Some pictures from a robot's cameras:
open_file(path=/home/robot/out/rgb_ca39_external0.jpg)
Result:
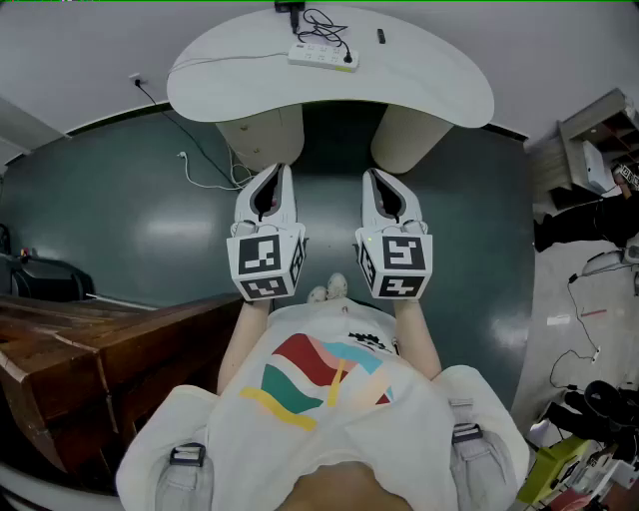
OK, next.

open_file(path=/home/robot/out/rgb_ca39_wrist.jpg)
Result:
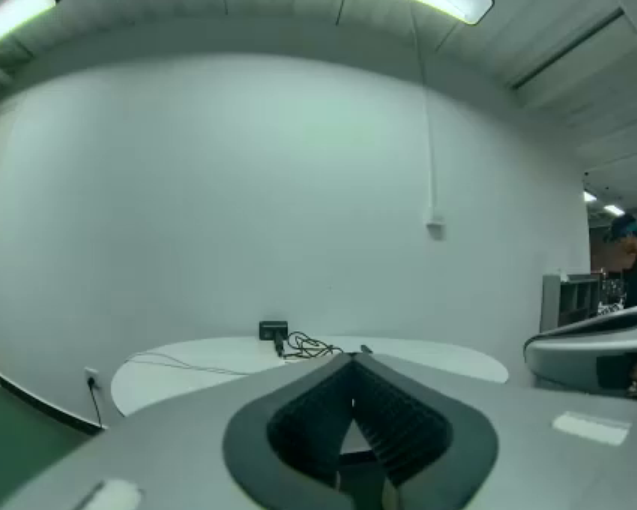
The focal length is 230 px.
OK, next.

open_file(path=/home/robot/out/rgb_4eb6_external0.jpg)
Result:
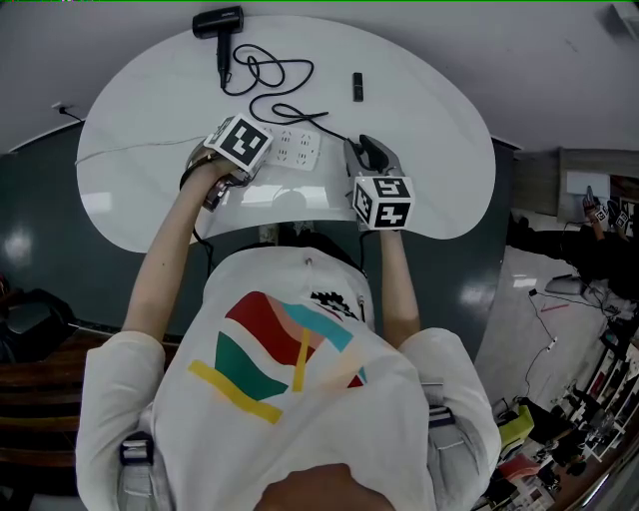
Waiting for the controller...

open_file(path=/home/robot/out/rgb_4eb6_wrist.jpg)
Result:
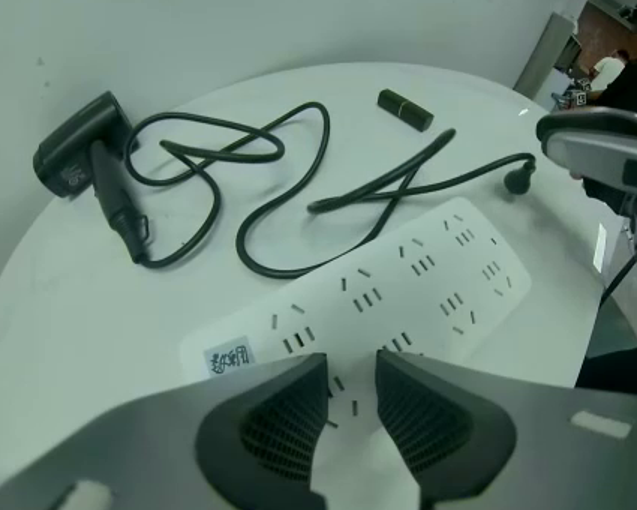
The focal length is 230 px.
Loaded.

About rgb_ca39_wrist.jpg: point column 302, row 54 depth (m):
1.020
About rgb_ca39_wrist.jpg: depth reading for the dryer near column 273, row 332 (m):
0.870
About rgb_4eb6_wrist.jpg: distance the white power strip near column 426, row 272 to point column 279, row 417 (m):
0.112
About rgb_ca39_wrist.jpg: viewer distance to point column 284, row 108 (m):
0.996
